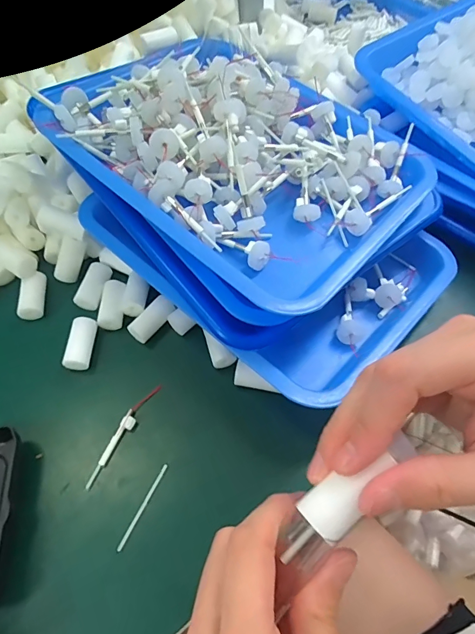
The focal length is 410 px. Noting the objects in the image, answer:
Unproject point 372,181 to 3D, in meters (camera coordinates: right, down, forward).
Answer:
(0.113, -0.114, 0.346)

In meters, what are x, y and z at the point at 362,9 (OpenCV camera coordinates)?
(0.190, -0.466, 0.626)

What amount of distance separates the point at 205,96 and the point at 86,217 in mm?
141

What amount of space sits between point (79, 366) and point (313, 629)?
9.75 inches

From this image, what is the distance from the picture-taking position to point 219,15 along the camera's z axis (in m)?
0.449

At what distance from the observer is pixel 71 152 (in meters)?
0.313

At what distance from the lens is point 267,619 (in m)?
0.139

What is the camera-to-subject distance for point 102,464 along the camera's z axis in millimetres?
299

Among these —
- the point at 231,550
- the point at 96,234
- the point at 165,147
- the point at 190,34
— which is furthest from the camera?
the point at 190,34

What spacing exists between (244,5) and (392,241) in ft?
1.136

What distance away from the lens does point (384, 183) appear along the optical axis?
0.350 metres

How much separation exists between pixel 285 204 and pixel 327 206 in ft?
0.116

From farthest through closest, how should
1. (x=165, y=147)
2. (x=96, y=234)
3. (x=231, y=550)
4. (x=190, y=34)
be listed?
1. (x=190, y=34)
2. (x=96, y=234)
3. (x=165, y=147)
4. (x=231, y=550)

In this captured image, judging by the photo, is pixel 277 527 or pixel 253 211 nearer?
pixel 277 527

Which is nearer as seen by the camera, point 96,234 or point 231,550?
point 231,550

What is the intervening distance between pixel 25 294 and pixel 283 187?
0.239 metres

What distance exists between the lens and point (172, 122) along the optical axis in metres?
0.319

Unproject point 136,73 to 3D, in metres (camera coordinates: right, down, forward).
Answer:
(-0.089, -0.215, 0.364)

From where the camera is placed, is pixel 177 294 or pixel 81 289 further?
pixel 81 289

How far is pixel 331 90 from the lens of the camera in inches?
17.63

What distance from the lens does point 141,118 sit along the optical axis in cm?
31.8

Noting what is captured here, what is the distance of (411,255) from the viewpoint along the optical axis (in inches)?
15.13

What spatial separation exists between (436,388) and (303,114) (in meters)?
0.303
